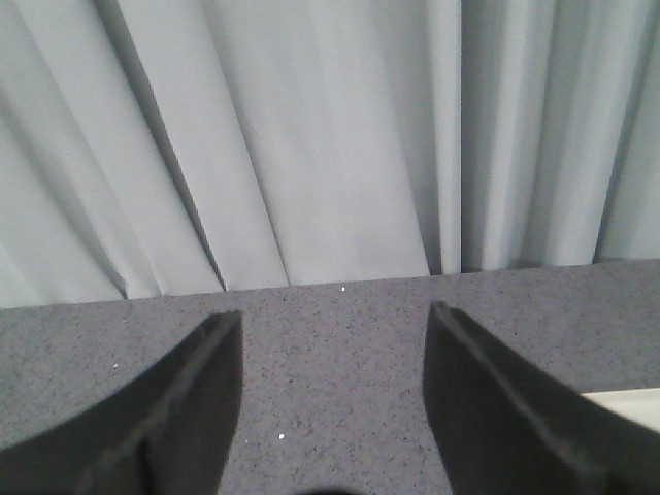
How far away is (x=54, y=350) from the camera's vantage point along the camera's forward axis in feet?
2.101

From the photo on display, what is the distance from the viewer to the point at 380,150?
56.3 centimetres

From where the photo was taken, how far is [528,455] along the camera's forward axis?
0.239 ft

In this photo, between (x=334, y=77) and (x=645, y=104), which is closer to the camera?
(x=334, y=77)

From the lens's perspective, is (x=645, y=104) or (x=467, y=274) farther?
(x=467, y=274)

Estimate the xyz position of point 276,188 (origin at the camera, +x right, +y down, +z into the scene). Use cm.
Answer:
(-6.5, -4.4, 61.1)

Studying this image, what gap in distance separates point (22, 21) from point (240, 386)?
52.9 centimetres

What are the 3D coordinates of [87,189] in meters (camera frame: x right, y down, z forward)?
(-0.293, -0.042, 0.612)

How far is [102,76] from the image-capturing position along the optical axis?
0.514m

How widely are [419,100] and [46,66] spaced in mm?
391

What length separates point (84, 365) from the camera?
61.4 centimetres

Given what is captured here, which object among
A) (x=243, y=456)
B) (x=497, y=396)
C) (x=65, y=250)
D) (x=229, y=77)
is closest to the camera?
(x=497, y=396)

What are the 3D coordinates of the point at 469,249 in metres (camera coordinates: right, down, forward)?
(0.189, 0.033, 0.688)

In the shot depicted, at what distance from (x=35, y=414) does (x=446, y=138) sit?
54.7 cm

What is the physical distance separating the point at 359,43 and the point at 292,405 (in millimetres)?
375

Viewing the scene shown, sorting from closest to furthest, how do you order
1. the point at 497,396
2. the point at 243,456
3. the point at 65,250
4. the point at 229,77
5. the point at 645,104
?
the point at 497,396, the point at 243,456, the point at 229,77, the point at 645,104, the point at 65,250

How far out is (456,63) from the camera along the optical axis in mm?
511

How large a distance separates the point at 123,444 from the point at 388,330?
0.559 meters

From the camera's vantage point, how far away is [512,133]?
0.567 metres

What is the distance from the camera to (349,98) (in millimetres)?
524

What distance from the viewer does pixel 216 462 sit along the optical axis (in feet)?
0.321

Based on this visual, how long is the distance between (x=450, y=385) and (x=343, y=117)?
1.511 feet
